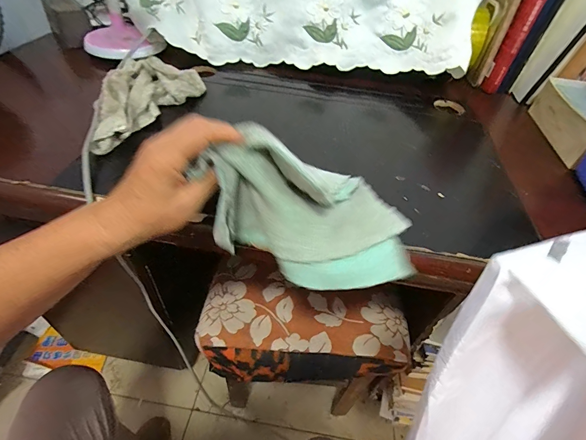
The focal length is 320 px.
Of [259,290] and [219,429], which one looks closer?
[259,290]

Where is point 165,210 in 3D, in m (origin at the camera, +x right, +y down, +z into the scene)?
(-0.105, -0.008, 0.266)

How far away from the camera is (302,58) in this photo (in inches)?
23.82

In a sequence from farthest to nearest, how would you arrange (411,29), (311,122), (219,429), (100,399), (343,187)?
(219,429), (311,122), (411,29), (100,399), (343,187)

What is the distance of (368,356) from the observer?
0.531 m

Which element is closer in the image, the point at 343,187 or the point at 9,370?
the point at 343,187

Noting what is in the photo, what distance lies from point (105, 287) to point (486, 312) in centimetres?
96.4

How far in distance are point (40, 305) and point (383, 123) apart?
576 millimetres

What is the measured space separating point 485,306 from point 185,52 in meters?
0.624

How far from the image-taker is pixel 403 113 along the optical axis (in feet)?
1.954

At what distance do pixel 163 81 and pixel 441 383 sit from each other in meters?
0.512

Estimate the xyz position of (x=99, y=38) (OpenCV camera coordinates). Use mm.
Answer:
(-369, -348, 617)

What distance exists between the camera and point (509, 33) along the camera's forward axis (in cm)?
56.1

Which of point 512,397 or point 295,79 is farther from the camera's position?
point 295,79

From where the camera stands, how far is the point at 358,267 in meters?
0.309

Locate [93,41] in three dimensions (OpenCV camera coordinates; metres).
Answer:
(-0.370, -0.330, 0.598)

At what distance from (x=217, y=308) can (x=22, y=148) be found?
0.459 m

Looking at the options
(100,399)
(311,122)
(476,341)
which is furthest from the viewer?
(311,122)

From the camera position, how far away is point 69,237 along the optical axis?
0.866 ft

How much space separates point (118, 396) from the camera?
86.3 cm

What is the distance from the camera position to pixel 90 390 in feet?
1.667

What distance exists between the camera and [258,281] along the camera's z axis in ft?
2.026

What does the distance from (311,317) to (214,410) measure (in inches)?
19.71
